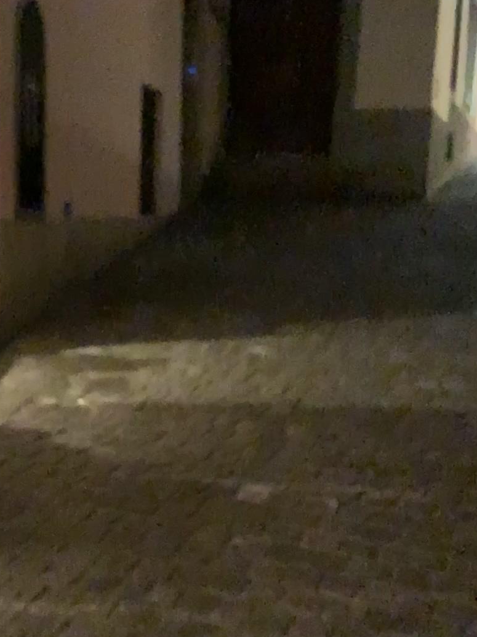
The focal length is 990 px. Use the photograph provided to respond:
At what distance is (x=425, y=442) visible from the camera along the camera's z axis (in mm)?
3401

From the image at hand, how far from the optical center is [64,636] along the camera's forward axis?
221 centimetres

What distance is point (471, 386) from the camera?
13.1 ft

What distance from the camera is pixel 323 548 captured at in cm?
265

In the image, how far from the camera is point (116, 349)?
445 centimetres

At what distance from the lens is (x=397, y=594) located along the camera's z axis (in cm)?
243

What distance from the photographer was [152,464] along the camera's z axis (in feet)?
10.5

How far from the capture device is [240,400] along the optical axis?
3808 mm

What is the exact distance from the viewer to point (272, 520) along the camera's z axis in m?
2.81
